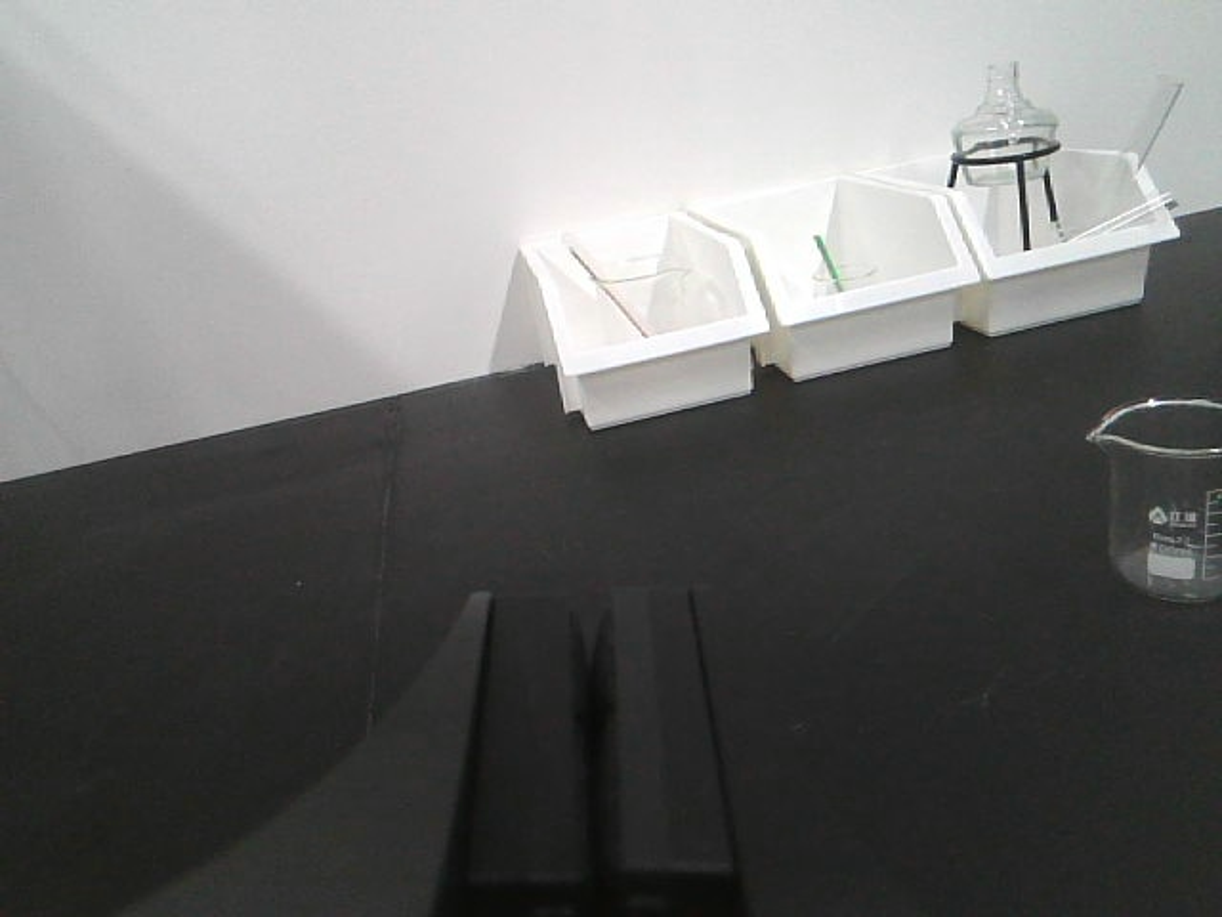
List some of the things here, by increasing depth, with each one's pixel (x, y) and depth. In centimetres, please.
1. clear glass beaker: [1165, 455]; 37.1 cm
2. white plastic bin: [1060, 277]; 70.7 cm
3. glass flask: [1005, 123]; 72.2 cm
4. black metal tripod stand: [978, 155]; 73.0 cm
5. white plastic bin: [657, 316]; 78.6 cm
6. white plastic bin: [852, 272]; 83.9 cm

